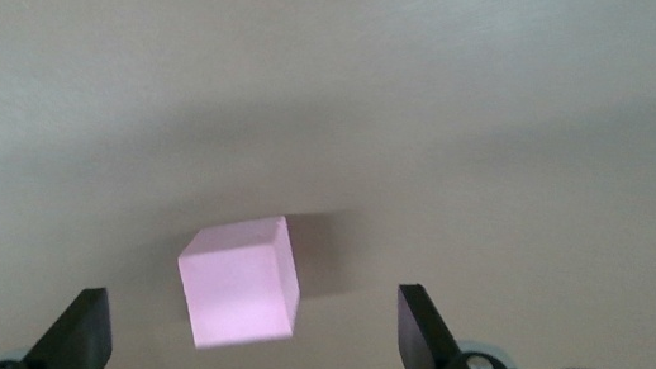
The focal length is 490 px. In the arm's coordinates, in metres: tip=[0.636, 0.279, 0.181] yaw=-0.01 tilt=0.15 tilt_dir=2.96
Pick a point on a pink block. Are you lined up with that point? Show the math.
Pink block: at (238, 270)
Where the gripper would land: (308, 174)
Offset right in the picture ≈ -0.035 m
Offset up in the picture ≈ -0.041 m
Picture right, in the arm's axes = (cos(yaw), sin(yaw)) = (cos(-0.01), sin(-0.01)) = (1.000, -0.010)
Picture up, in the arm's axes = (-sin(yaw), cos(yaw)) = (0.010, 1.000)
Move = offset right · picture right + offset up · picture up = -0.035 · (1.000, -0.010) + (-0.041) · (0.010, 1.000) = (-0.035, -0.041) m
Goal = tip + move = (0.636, 0.279) + (-0.035, -0.041) = (0.601, 0.238) m
Length of the move = √((-0.035)² + (-0.041)²) = 0.054 m
Lined up (within 0.02 m)? 0.054 ≥ 0.02, so no
